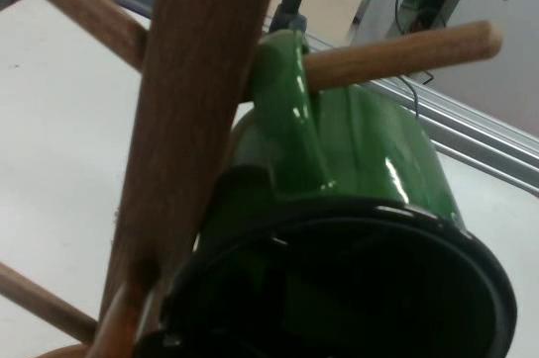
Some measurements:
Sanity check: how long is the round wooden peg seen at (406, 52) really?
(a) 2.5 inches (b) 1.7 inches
b
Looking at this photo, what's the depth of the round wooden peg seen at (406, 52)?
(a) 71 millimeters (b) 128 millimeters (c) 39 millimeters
b
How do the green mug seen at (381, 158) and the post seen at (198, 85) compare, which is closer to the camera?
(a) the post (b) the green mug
a
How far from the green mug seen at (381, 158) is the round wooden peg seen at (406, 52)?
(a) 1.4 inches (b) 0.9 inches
a
